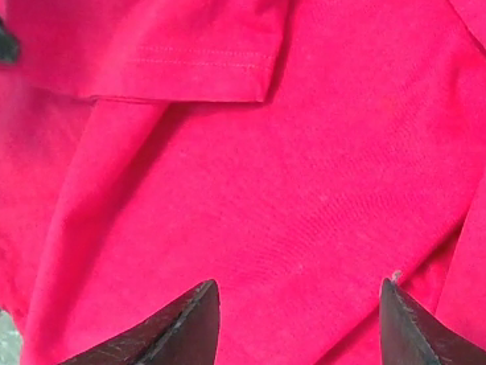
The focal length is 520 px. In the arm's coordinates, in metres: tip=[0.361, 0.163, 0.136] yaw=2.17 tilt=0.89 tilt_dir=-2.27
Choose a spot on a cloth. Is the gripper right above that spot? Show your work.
Cloth: at (297, 110)
Where the gripper would land: (376, 261)
Offset right in the picture ≈ -0.044 m
Offset up in the picture ≈ 0.076 m
Picture right, in the arm's axes = (cos(yaw), sin(yaw)) = (cos(2.17), sin(2.17)) = (-0.564, 0.826)
Picture up, in the arm's axes = (-sin(yaw), cos(yaw)) = (-0.826, -0.564)
Move = offset right · picture right + offset up · picture up = -0.044 · (-0.564, 0.826) + 0.076 · (-0.826, -0.564) = (-0.038, -0.079) m
New position = tip + move = (0.361, 0.163) + (-0.038, -0.079) = (0.323, 0.084) m
Length of the move = √((-0.038)² + (-0.079)²) = 0.088 m
Lined up (within 0.02 m)? 0.088 ≥ 0.02, so no
